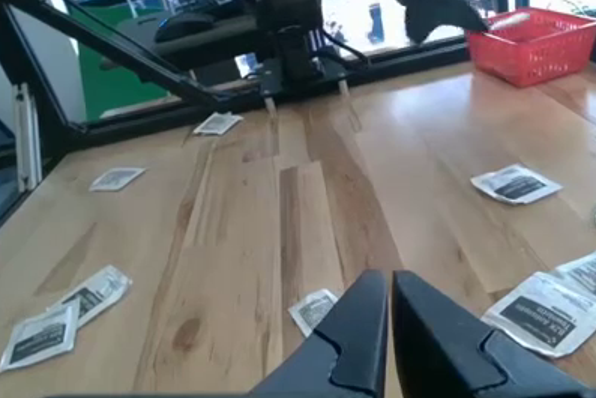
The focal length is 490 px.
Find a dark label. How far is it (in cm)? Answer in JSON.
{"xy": [536, 317], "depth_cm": 27.8}
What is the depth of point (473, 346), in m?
0.07
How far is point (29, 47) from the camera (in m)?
0.64
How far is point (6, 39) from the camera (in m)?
0.61
